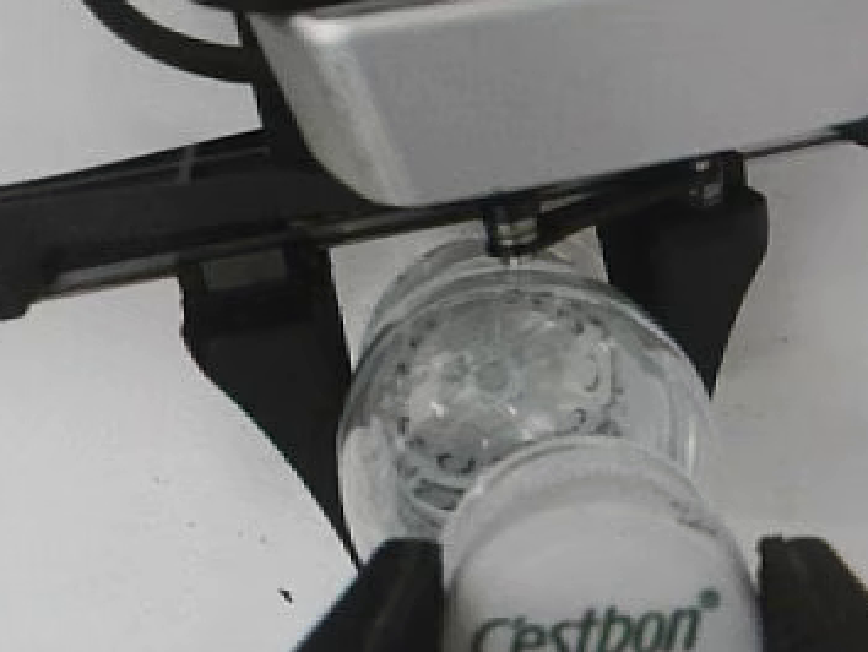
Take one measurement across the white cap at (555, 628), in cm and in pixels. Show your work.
Physical size ≈ 2.9 cm
Endpoints: (444, 631), (758, 625)
Size in pixels = √((758 - 444)² + (631 - 625)²) = 314 px
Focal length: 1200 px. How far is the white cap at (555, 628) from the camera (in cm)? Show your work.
Distance from the camera = focal length · physical size / size in pixels = 1200 · 2.9 / 314 = 11.1 cm
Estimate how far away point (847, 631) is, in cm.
9.7
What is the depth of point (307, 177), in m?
0.189
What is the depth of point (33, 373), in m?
0.276
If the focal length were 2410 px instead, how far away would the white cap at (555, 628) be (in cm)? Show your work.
Distance from the camera = focal length · physical size / size in pixels = 2410 · 2.9 / 314 = 22.3 cm
